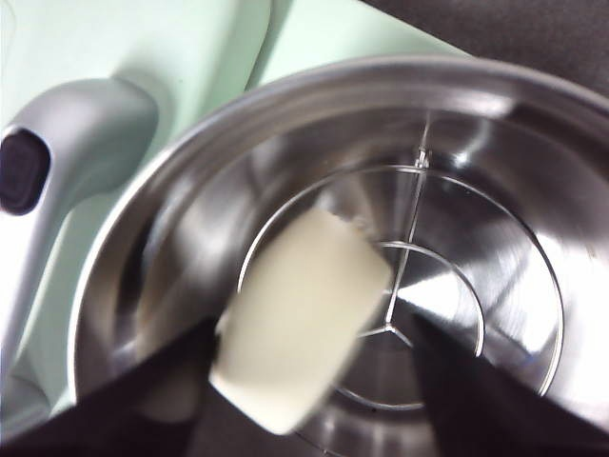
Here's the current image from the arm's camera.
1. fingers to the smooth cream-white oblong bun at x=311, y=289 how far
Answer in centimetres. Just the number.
2.1
